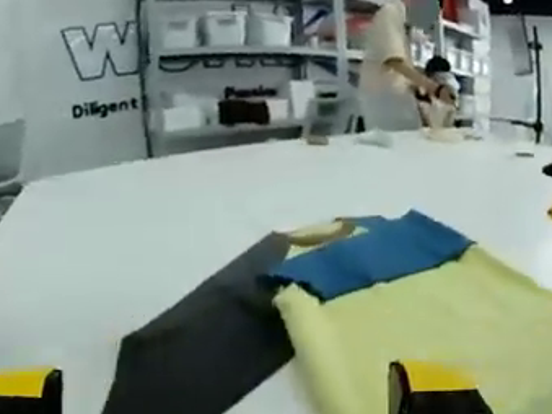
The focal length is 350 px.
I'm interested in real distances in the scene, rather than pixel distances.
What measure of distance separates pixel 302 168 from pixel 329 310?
23.45 inches

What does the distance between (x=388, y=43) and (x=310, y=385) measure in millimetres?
1751

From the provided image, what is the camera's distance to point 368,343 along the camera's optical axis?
0.282 meters

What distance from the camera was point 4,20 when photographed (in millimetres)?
1557

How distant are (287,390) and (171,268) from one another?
0.766 ft

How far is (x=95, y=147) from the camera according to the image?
7.853 ft

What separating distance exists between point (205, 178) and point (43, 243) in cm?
42.7

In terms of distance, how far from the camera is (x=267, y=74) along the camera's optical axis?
118.67 inches

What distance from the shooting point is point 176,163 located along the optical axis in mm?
985

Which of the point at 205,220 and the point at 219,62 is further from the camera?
the point at 219,62

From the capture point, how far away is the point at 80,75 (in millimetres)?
2188

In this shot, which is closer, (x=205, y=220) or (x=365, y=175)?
(x=205, y=220)

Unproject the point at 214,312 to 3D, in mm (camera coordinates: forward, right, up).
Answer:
(323, -59, -103)

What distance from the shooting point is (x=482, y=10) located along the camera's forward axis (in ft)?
13.272

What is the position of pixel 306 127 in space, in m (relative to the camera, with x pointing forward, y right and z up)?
(2.086, 0.196, 0.483)

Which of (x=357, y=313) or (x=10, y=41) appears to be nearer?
(x=357, y=313)

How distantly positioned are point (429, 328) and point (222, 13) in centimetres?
228.6

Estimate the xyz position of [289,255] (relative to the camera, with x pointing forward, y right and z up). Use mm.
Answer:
(433, 17, -60)

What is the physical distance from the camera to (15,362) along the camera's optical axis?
22.6cm

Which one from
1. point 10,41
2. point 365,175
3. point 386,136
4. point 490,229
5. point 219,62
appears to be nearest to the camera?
point 490,229

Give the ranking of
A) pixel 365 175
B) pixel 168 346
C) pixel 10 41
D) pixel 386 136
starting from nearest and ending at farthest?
pixel 168 346, pixel 365 175, pixel 386 136, pixel 10 41

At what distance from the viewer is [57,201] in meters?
0.683

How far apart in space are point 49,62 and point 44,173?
0.872m
